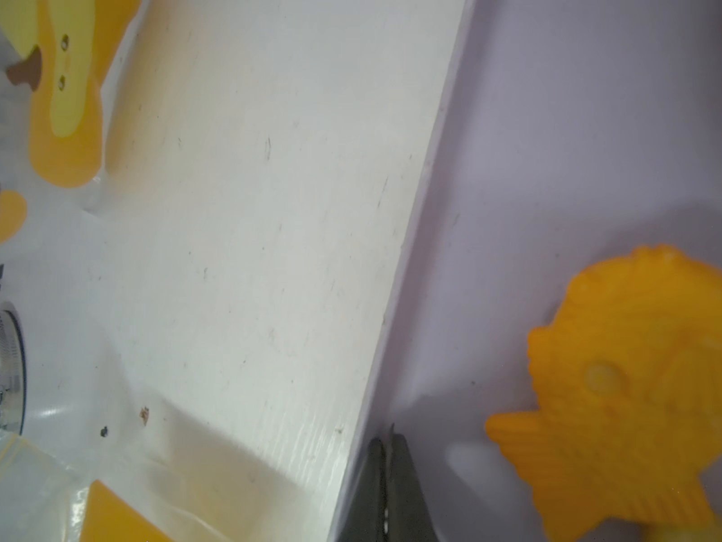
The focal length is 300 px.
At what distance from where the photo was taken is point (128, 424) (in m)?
0.17

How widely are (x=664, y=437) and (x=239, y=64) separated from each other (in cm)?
19.1

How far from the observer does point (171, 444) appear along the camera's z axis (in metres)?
0.15

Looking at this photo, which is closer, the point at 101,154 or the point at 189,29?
the point at 189,29

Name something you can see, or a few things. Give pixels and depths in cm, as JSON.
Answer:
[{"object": "fish cookie", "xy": [643, 376], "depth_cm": 6.2}, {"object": "smooth lilac tray", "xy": [569, 140], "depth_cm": 8.1}]

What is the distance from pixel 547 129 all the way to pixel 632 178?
23mm

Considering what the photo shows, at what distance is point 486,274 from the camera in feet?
0.29

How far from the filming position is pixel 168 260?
16.2cm

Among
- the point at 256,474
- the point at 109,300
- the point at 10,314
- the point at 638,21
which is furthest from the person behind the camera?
the point at 10,314

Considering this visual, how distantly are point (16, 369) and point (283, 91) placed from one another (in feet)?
1.10

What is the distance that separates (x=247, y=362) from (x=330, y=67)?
0.12 m

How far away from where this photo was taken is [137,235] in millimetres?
178

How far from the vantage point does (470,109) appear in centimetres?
9.4

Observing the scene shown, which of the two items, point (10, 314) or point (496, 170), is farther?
point (10, 314)

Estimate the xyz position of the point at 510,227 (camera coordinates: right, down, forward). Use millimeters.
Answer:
(42, -11, 86)

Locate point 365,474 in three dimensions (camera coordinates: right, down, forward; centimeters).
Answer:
(0.1, 4.8, 7.6)

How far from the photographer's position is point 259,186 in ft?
0.44

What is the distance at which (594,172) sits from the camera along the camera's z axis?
0.08 meters
